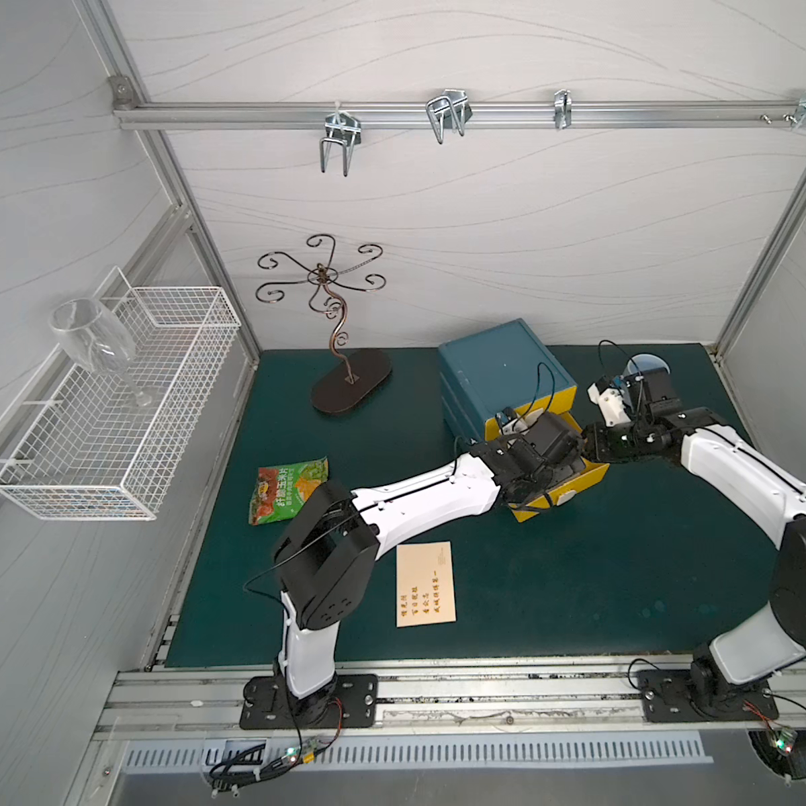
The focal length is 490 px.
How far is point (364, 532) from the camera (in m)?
0.470
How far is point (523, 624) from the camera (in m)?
0.823
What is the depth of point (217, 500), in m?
0.972
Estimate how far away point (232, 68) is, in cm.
79.0
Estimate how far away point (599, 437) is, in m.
0.795
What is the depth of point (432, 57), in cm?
77.9
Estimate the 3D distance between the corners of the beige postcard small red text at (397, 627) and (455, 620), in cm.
9.8
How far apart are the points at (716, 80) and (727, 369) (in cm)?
69.7
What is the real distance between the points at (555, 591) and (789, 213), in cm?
86.3
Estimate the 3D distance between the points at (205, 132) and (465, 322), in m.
0.621
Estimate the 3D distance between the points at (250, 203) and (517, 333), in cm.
58.0
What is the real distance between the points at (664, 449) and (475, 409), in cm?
31.6
